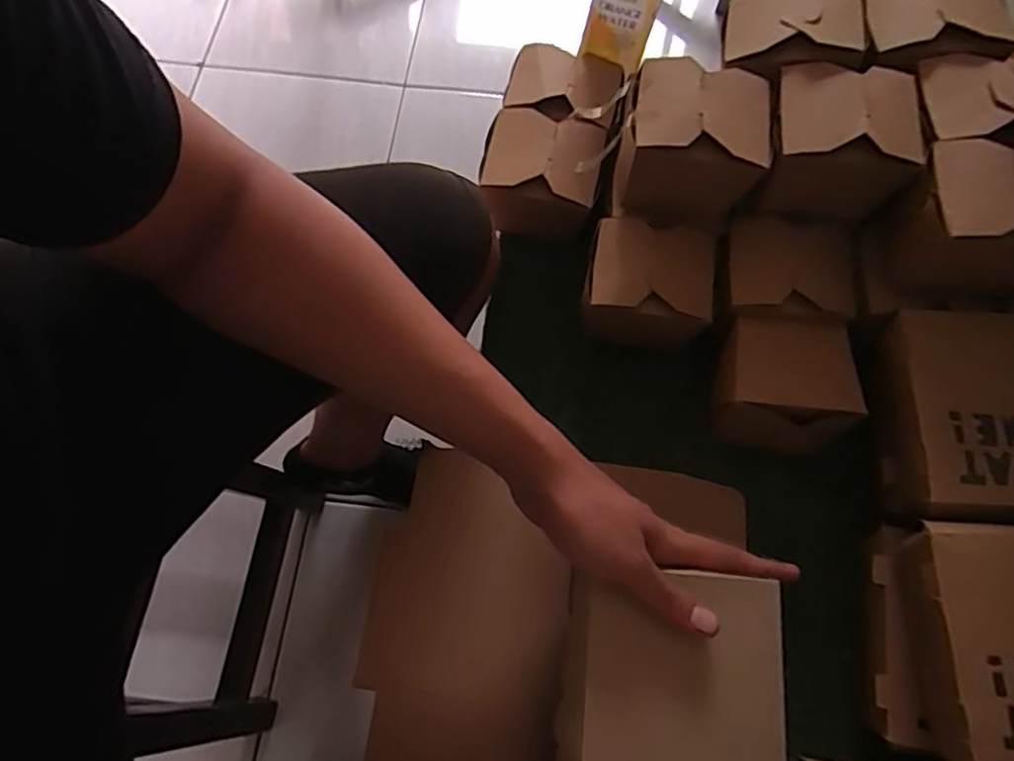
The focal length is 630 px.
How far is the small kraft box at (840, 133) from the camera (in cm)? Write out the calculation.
Edge pixels: (775, 142), (924, 142)
Actual size ≈ 11.4 cm
Size in pixels = 924 − 775 = 149 px
Distance from the camera = focal length × actual size ÷ size in pixels = 630 × 11.4 ÷ 149 = 48.2 cm
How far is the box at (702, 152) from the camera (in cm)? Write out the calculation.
Edge pixels: (687, 56), (687, 225)
Actual size ≈ 13.1 cm
Size in pixels = 225 − 56 = 169 px
Distance from the camera = focal length × actual size ÷ size in pixels = 630 × 13.1 ÷ 169 = 48.8 cm
